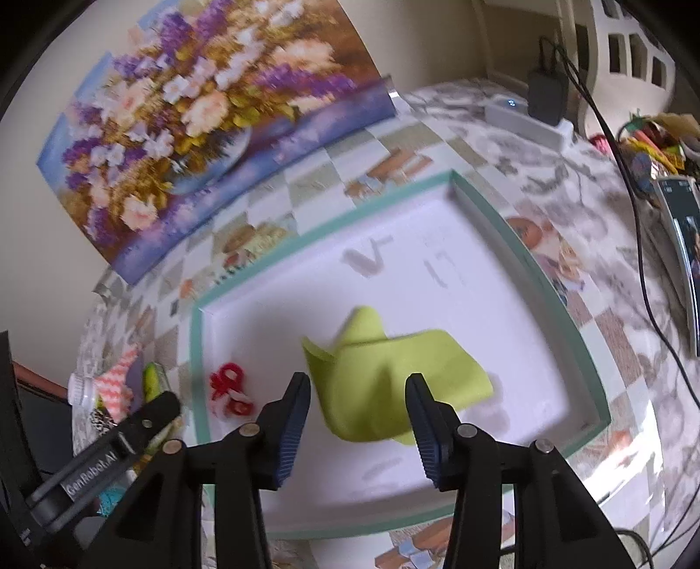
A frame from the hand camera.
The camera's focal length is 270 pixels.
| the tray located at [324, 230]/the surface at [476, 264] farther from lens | the tray located at [324, 230] |
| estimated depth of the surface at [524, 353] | 15.4 centimetres |
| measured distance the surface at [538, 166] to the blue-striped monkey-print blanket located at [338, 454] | not in frame |
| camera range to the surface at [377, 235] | 23.5 centimetres |
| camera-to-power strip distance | 20.3 centimetres |
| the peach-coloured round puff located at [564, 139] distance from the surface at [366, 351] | not visible |
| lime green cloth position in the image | [385, 368] |
